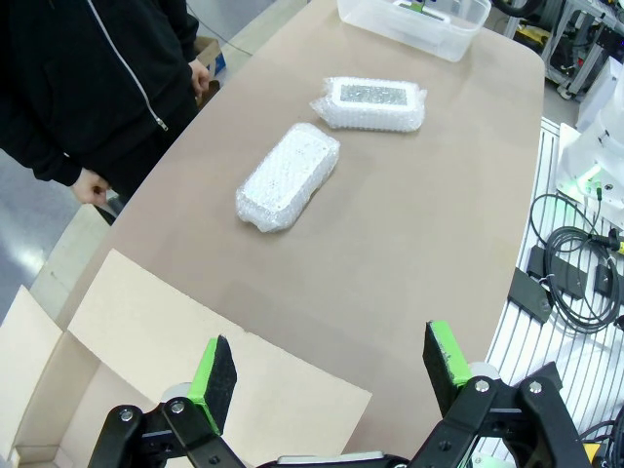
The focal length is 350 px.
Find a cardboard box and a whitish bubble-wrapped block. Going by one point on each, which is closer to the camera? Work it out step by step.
Cardboard box: pixel (135, 340), depth: about 34.3 cm
Whitish bubble-wrapped block: pixel (271, 199), depth: about 46.9 cm
Compare the depths: 34.3 < 46.9
Closer to the camera: cardboard box
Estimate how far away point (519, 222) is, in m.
0.494
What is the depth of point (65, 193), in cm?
161.6
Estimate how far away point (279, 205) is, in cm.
46.5
